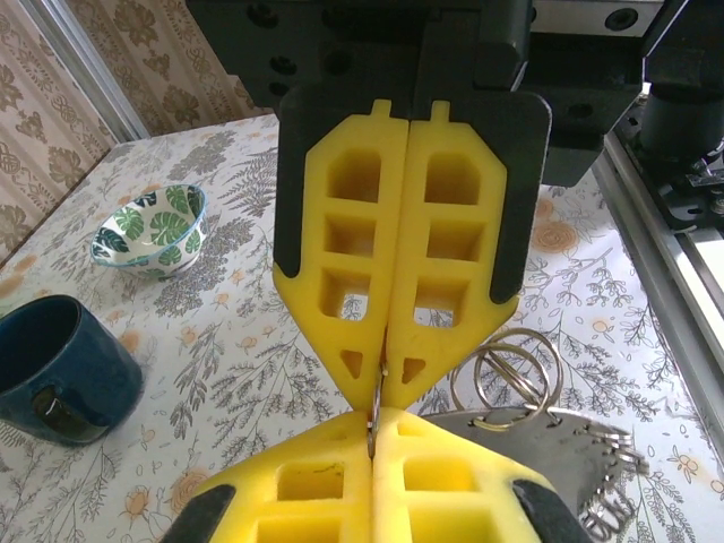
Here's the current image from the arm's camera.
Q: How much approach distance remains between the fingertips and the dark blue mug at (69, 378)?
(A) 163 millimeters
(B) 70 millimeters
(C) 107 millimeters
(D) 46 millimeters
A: A
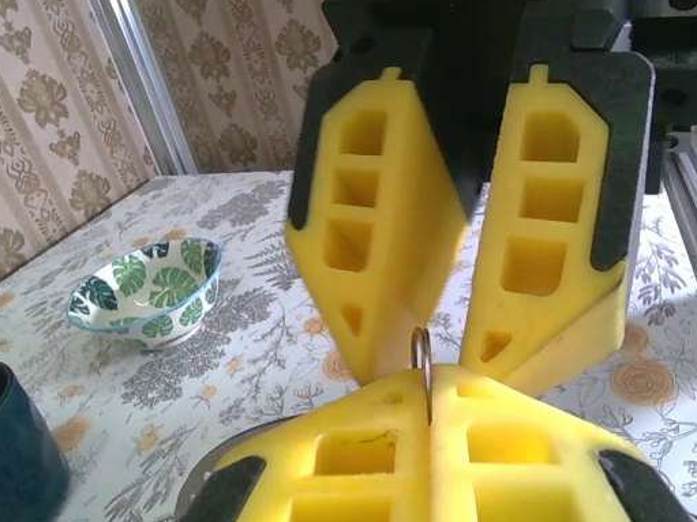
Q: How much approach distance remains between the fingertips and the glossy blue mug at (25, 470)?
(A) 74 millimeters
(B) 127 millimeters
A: B
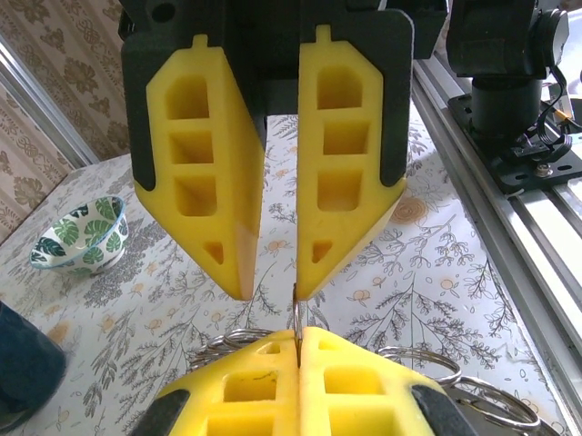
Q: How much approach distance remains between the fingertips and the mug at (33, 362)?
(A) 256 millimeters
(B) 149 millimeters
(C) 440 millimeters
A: B
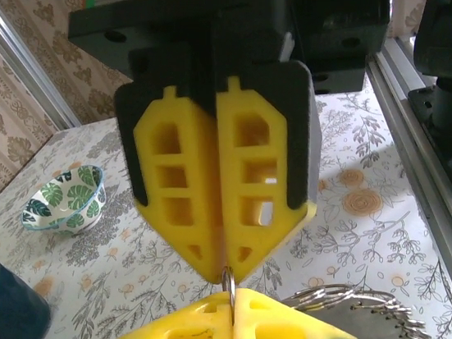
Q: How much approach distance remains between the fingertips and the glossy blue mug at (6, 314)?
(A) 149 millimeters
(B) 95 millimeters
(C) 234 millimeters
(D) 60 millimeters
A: A
